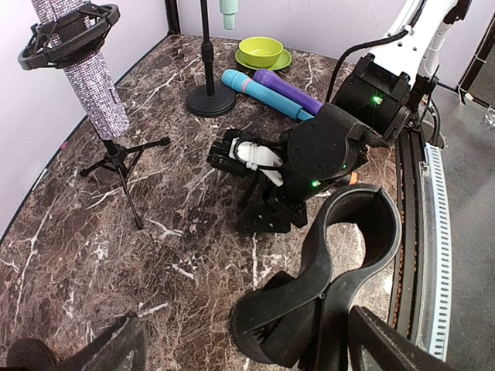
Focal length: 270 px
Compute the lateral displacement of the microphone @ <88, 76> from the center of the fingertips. 0.136m left, roughly.
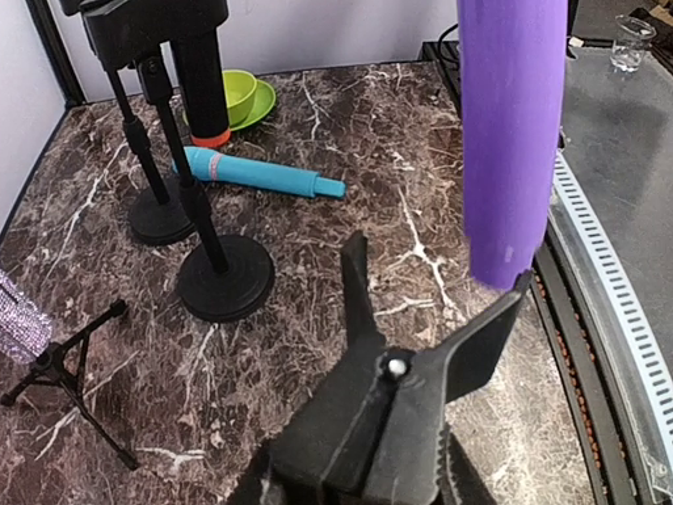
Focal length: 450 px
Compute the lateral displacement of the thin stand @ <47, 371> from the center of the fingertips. 0.275m left, roughly.
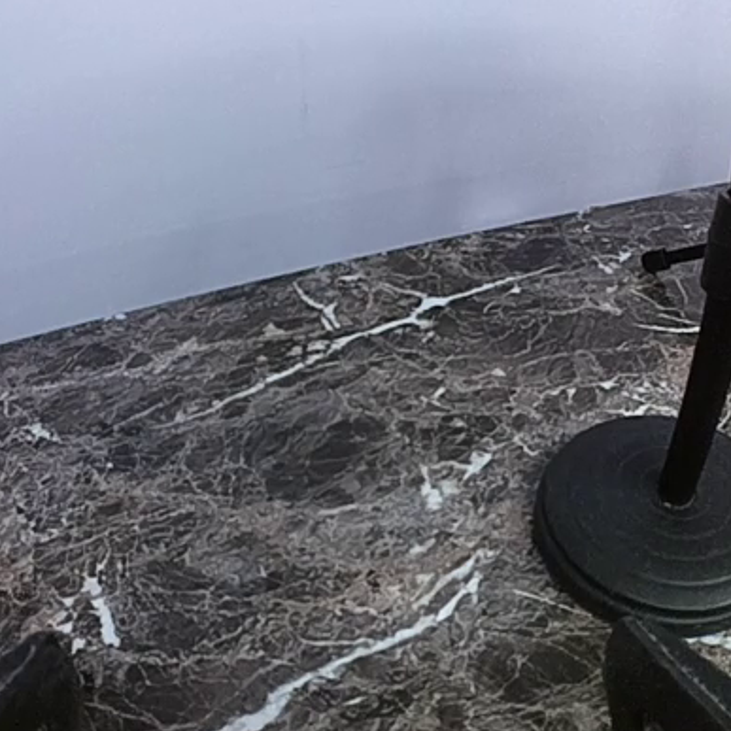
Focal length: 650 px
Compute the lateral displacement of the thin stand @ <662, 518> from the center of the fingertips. 0.127m right, roughly.
